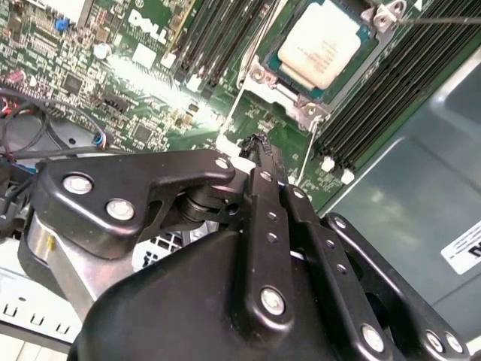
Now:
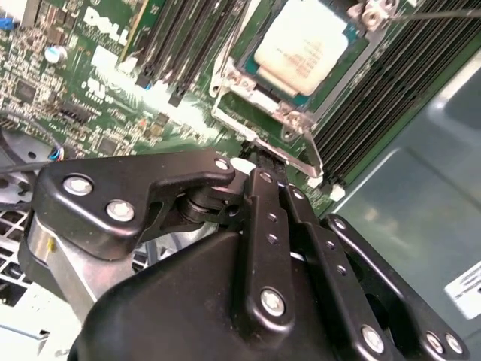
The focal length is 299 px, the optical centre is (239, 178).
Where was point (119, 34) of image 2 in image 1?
[158, 33]
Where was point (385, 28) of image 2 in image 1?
[393, 30]
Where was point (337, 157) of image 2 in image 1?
[348, 144]
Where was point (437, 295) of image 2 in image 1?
[434, 258]
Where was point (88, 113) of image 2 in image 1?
[127, 103]
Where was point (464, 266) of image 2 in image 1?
[457, 233]
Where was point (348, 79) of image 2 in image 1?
[359, 75]
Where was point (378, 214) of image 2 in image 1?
[383, 196]
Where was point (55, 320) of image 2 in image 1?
hidden
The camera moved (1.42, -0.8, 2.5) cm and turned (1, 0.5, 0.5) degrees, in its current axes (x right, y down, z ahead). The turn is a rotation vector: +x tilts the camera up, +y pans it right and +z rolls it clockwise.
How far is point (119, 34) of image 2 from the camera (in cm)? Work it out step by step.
Match in image 1: (158, 33)
Lens distortion: small
Corrected for the turn = (158, 33) rotated by (-1, -0.5, -0.5) degrees = (155, 40)
Shift in x = 155 − 119 = 36 px
Pixels from centre = 155 − 239 = -84 px
Depth = (focal length × move right − pixels from centre × move ahead) ÷ shift = (299 × 1.42 − (-84) × 2.5) ÷ 36 = (424.58 − (-210)) ÷ 36 = 634.58 ÷ 36 = 17.6 cm
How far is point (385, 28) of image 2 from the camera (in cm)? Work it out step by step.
Match in image 1: (393, 30)
Lens distortion: small
Corrected for the turn = (393, 30) rotated by (-1, -0.5, -0.5) degrees = (387, 36)
Shift in y = 36 − 28 = 8 px, too small to triangulate
Depth ≈ 17.1 cm
